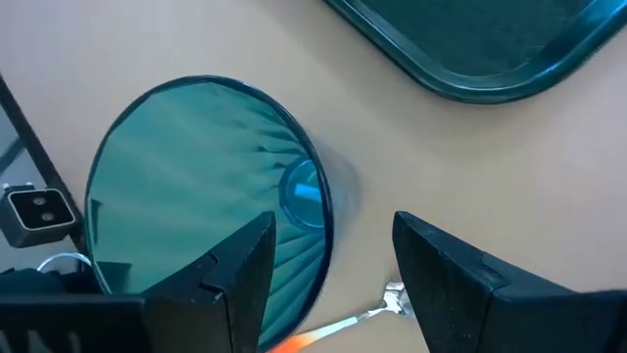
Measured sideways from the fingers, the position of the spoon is 5.2 cm right.
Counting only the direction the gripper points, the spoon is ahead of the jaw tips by 9.5 cm.
